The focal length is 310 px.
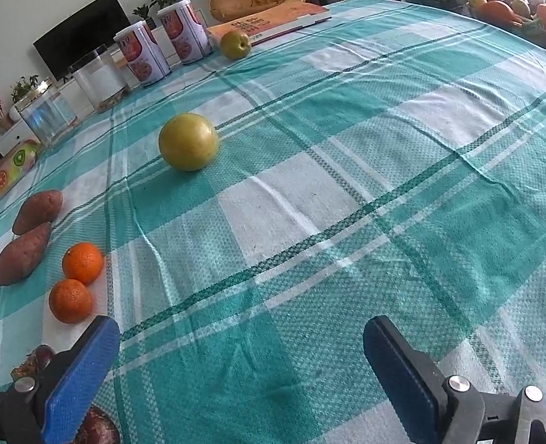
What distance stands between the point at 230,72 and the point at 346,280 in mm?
358

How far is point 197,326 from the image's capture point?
0.155m

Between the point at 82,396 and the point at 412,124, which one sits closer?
the point at 82,396

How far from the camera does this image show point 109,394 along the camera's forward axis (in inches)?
5.43

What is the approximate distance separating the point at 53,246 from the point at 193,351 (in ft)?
0.695

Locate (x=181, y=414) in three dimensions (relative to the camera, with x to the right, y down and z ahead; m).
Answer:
(-0.043, 0.095, 0.124)

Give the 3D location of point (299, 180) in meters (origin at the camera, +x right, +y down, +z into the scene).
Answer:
(0.019, -0.029, 0.212)

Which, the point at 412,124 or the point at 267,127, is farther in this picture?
the point at 267,127

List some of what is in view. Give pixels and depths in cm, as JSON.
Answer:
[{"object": "tangerines", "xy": [76, 283], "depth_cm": 17.6}]

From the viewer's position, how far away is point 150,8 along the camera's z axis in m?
2.091

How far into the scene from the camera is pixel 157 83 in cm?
48.4

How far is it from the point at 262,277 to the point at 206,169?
126 mm

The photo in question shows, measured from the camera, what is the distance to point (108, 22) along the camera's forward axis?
2.016 metres

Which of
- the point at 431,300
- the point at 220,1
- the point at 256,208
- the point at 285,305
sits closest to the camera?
the point at 431,300

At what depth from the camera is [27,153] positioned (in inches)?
17.18

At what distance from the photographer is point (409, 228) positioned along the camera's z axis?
6.35 inches

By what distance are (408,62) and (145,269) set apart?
1.104ft

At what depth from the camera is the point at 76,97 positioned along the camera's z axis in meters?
2.182
